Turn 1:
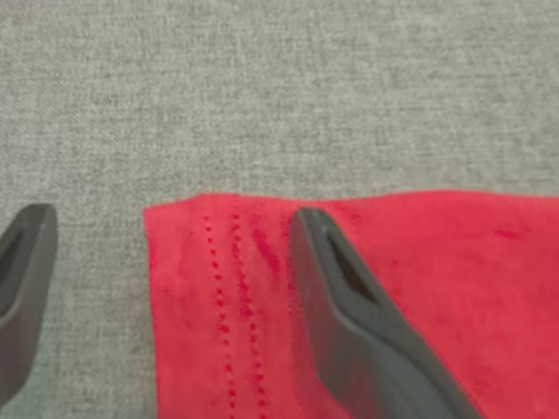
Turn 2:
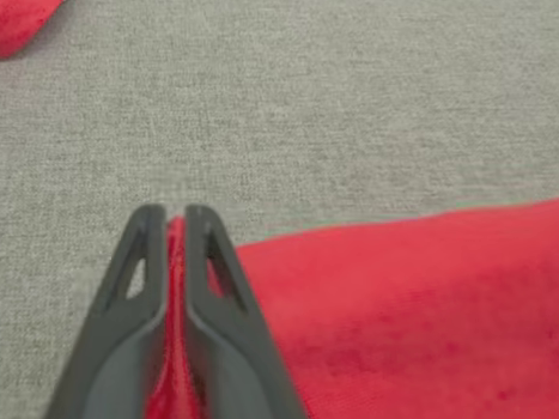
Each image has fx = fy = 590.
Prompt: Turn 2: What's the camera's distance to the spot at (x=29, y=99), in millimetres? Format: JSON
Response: {"value_mm": 191}

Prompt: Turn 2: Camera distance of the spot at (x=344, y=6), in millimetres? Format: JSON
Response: {"value_mm": 258}

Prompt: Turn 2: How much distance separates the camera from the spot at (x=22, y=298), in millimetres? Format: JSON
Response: {"value_mm": 147}

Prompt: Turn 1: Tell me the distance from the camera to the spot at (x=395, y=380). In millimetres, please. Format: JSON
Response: {"value_mm": 79}

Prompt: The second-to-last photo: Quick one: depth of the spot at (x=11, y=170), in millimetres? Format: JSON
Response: {"value_mm": 117}

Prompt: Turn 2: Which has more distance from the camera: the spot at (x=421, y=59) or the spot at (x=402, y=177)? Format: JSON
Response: {"value": "spot at (x=421, y=59)"}

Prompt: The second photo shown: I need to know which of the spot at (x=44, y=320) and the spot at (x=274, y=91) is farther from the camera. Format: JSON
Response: {"value": "spot at (x=274, y=91)"}

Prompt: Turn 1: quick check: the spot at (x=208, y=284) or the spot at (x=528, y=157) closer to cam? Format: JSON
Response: {"value": "spot at (x=208, y=284)"}

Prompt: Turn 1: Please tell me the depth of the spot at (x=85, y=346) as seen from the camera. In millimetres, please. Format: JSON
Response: {"value_mm": 105}

